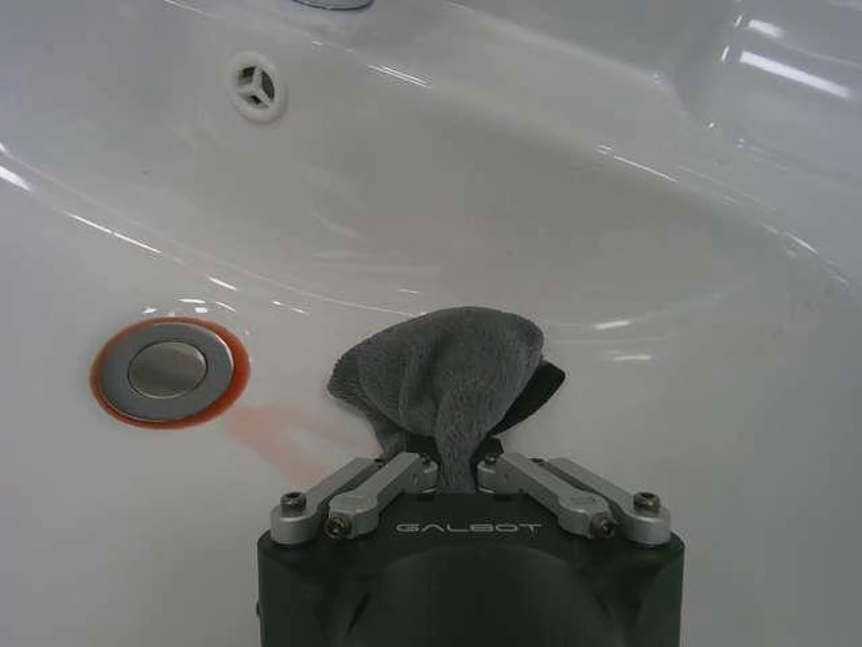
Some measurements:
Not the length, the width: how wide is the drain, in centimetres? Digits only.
7.1
